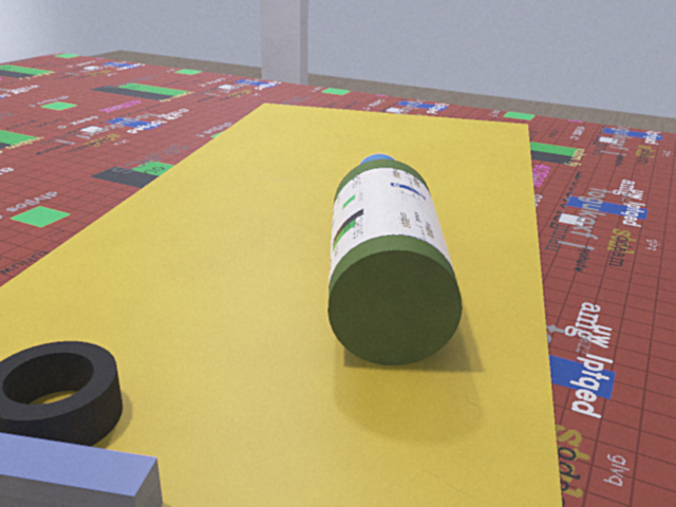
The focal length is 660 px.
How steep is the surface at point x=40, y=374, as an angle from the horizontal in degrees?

90

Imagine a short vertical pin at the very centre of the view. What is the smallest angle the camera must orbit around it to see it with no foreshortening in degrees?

26

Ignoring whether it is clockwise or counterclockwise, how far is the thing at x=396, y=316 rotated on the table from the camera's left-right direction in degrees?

89

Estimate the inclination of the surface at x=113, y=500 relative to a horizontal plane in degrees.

90

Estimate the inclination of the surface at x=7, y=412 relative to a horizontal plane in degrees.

1

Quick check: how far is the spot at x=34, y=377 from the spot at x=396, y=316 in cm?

14.8

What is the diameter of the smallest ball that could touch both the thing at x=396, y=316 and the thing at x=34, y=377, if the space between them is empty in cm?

8.6

